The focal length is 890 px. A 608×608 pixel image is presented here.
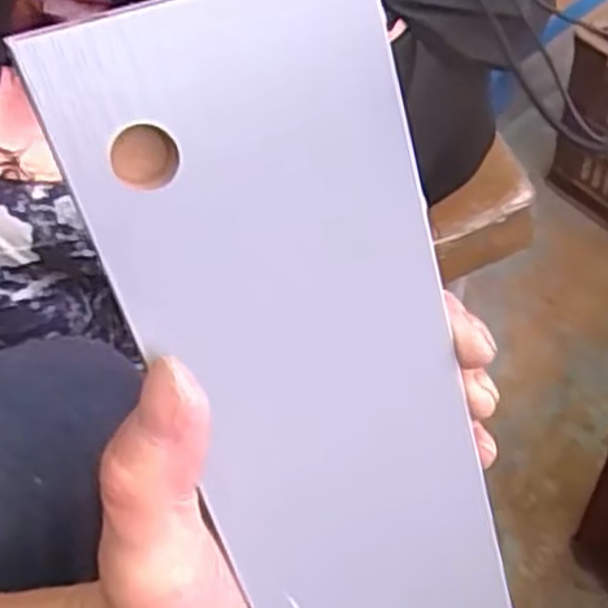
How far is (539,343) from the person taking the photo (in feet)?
3.150

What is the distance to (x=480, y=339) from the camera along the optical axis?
0.836 feet

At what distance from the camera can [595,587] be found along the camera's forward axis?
80.1 centimetres

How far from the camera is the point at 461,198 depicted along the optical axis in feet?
2.614

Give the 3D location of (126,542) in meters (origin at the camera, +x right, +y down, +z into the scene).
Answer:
(-0.042, 0.059, 0.226)

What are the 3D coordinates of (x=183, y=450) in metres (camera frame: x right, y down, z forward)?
(-0.027, 0.035, 0.217)

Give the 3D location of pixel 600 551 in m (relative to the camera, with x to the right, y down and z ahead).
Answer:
(0.285, 0.238, 0.804)

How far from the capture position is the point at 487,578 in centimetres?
28.2

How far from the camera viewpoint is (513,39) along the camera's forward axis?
0.644m

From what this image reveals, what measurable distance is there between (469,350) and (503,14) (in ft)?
1.427

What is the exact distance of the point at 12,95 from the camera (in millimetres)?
611

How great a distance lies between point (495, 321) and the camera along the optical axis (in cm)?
96.1

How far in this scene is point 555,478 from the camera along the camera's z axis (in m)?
0.889
